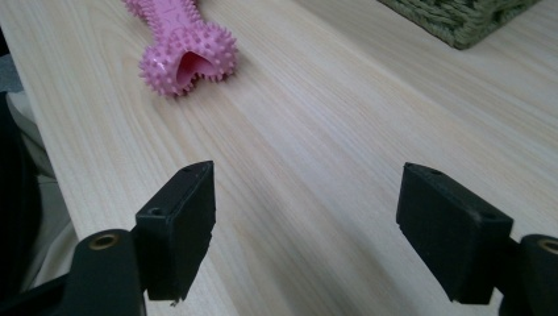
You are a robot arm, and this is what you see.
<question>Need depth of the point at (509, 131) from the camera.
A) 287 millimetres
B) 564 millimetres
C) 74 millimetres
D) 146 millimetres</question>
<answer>D</answer>
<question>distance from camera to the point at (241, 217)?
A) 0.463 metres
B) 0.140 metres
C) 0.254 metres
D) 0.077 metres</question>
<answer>B</answer>
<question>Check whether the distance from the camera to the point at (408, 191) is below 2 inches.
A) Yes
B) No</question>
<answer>B</answer>
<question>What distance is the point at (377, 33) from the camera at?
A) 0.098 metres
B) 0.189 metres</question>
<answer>B</answer>
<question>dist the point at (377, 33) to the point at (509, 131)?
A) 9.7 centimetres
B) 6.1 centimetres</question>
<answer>A</answer>
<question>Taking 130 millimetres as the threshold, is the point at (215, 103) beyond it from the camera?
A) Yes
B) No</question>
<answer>A</answer>
